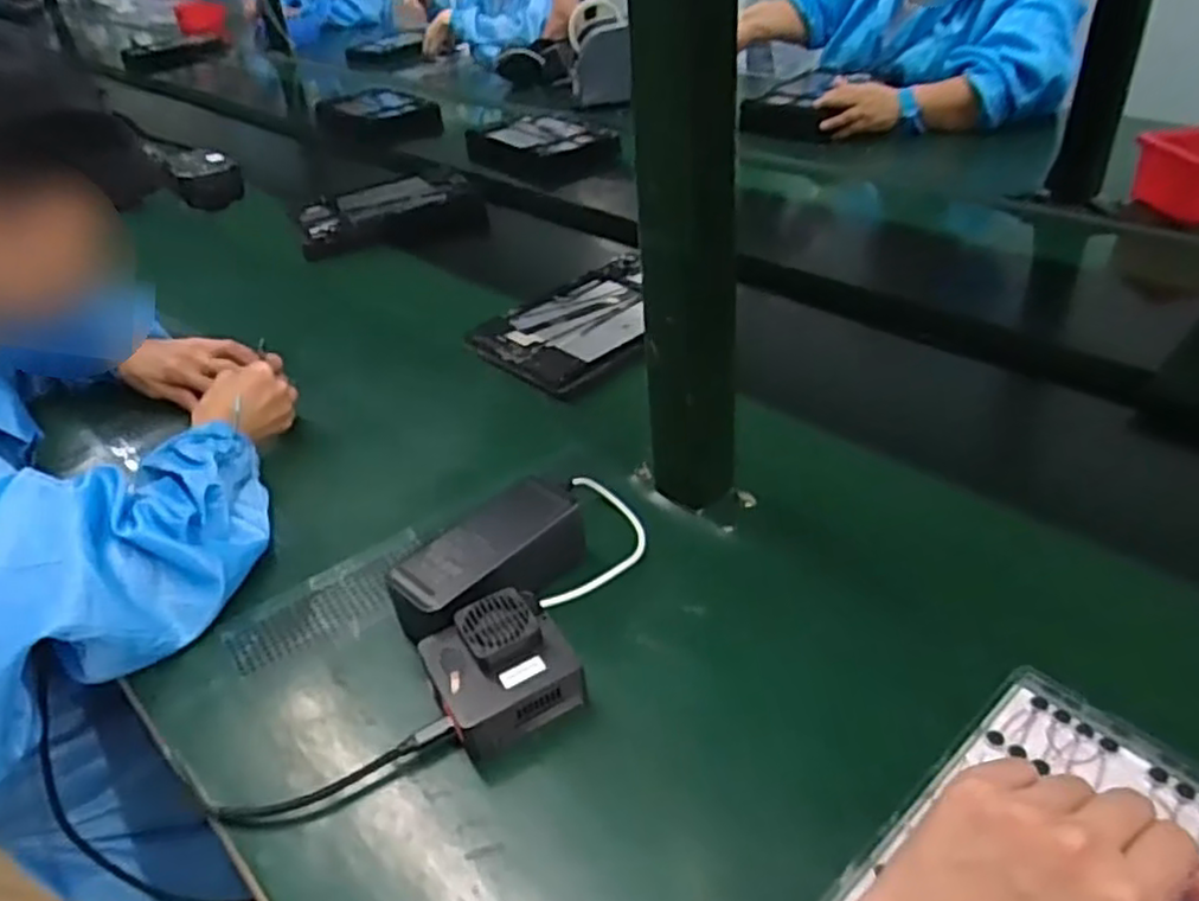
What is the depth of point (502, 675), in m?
0.455
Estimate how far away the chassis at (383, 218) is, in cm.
113.6
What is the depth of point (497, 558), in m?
0.519
